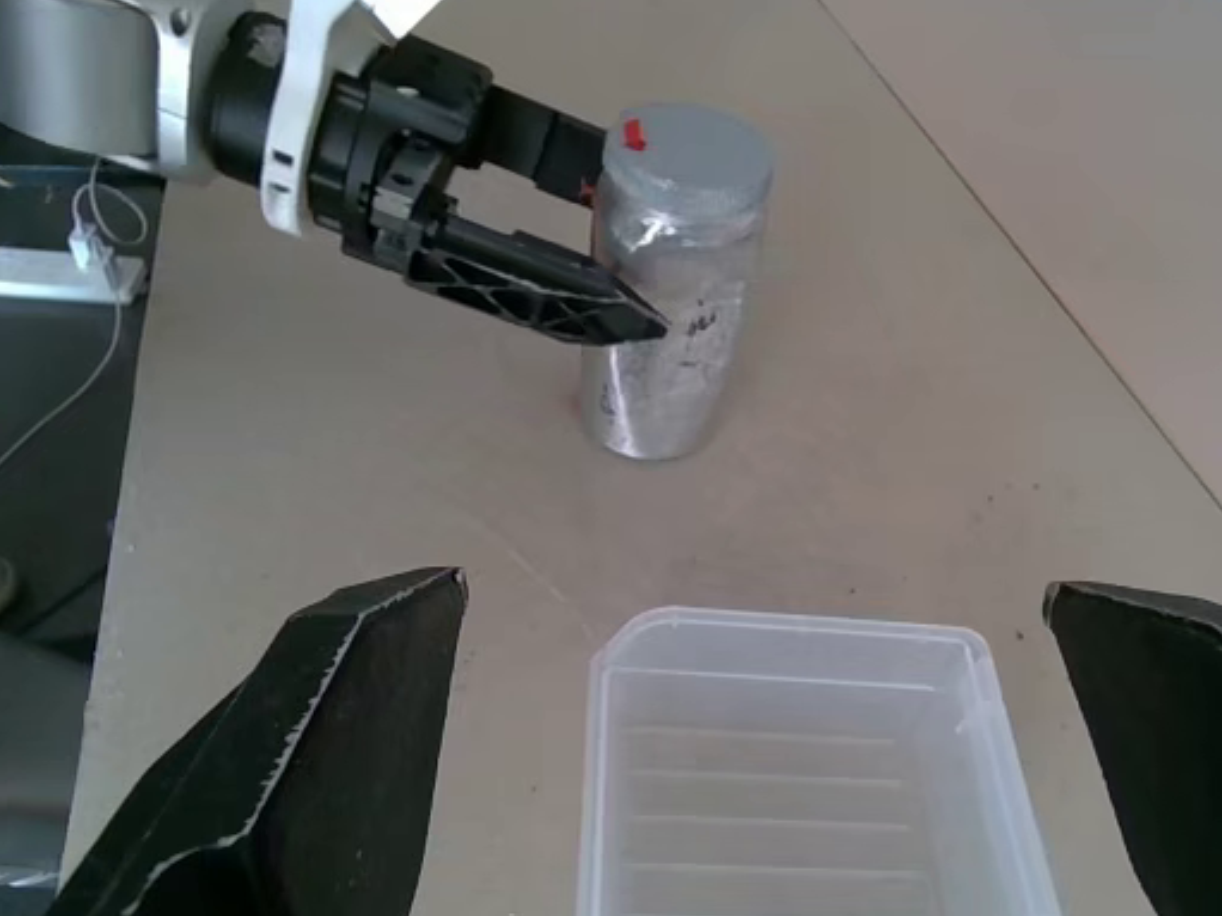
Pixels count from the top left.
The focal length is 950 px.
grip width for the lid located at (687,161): 4.8cm
